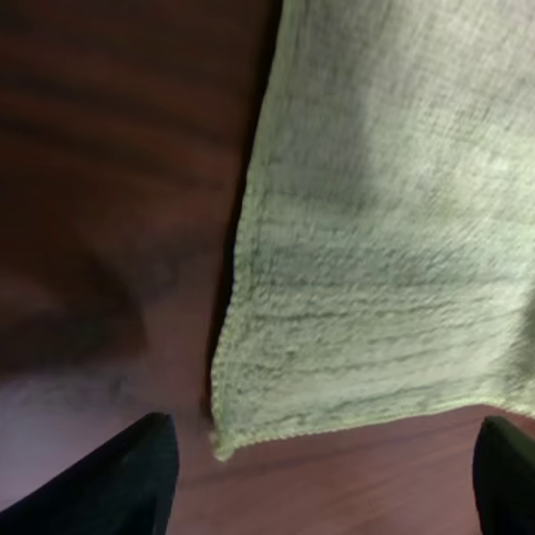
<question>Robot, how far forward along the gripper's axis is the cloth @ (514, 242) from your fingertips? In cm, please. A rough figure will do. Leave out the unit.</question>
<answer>9</answer>
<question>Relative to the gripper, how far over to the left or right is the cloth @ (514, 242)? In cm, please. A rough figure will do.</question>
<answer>right: 7</answer>
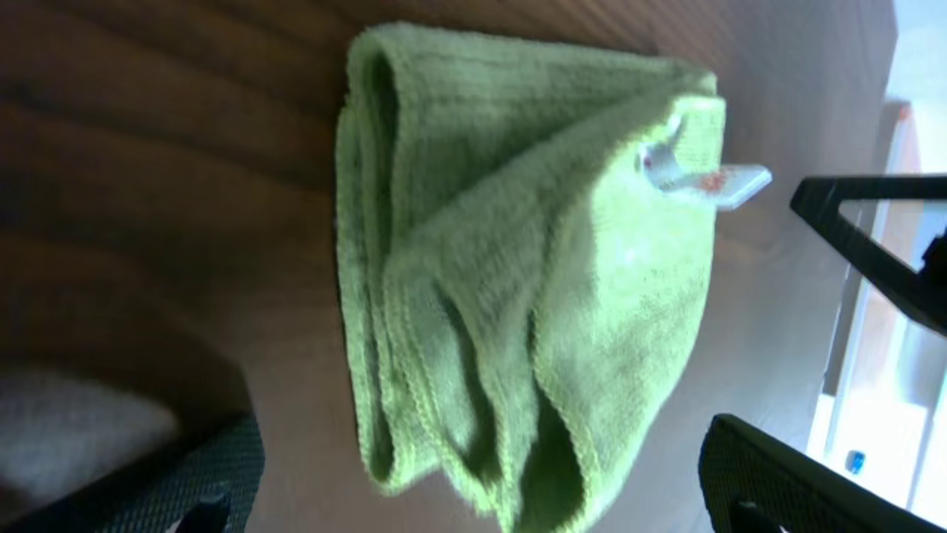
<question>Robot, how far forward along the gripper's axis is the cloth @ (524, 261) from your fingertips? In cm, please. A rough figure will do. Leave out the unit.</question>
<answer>2</answer>
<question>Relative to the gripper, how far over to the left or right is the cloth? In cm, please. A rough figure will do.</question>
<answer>right: 1</answer>
